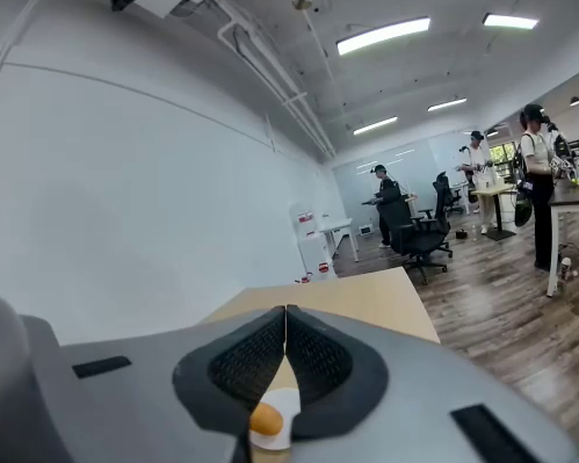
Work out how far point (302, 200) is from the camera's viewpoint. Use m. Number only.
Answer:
2.674
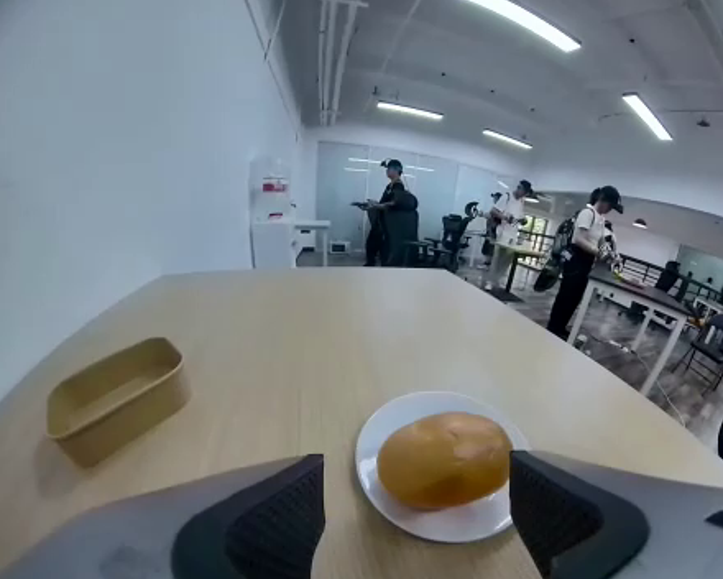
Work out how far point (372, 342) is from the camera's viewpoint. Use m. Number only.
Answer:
0.361
